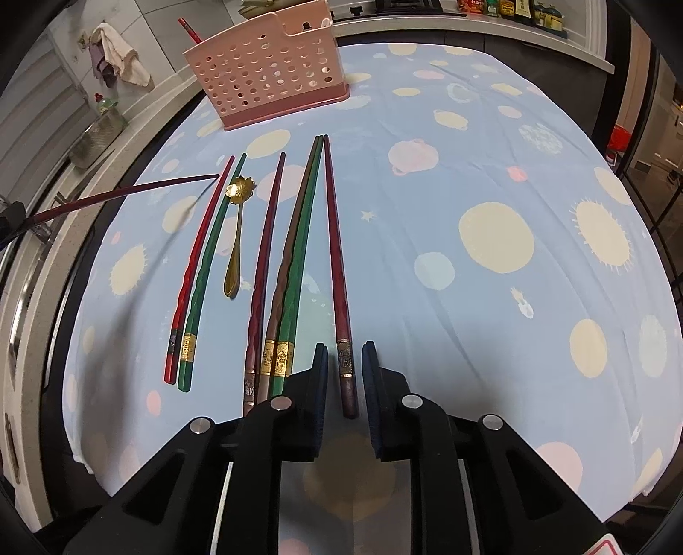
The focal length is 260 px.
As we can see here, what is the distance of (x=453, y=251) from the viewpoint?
0.481 feet

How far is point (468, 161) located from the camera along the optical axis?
178mm

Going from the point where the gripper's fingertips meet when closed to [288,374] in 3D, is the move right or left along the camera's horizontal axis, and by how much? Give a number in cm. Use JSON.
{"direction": "left", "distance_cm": 3.0}

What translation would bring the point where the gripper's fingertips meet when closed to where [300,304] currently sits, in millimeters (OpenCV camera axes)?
(-26, -27, 23)

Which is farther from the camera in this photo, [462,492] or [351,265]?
[351,265]

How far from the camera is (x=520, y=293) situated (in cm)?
12.6

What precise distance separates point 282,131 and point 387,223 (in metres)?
0.188

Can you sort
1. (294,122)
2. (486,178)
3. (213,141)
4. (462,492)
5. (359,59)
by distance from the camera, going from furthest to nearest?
(359,59) → (213,141) → (294,122) → (486,178) → (462,492)

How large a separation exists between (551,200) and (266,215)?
223 mm

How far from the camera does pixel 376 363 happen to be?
10.2 cm

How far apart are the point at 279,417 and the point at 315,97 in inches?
13.35

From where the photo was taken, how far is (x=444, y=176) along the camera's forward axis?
0.175 m

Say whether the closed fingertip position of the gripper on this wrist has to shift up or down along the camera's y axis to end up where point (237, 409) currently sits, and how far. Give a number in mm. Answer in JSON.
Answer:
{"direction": "down", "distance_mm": 33}

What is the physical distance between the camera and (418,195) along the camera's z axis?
0.171 meters

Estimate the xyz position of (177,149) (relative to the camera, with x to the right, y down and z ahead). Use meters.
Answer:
(-0.271, -0.225, 0.327)

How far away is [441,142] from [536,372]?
19.2 cm

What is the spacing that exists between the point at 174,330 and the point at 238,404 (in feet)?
0.262

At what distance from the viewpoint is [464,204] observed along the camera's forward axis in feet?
0.525

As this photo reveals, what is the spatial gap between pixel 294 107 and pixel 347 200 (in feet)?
0.668

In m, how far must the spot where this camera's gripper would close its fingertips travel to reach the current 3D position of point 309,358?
0.020

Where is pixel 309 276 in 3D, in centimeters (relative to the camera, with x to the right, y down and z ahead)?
(-2.1, -0.6, 16.0)

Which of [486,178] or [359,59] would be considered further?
[359,59]

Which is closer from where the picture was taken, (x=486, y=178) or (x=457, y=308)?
(x=457, y=308)

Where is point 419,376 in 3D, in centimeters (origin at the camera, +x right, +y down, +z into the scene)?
(3.7, 4.4, 12.0)

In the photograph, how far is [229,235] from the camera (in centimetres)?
19.5

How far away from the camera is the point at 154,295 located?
0.188 metres

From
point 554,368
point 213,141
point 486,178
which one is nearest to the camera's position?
point 554,368
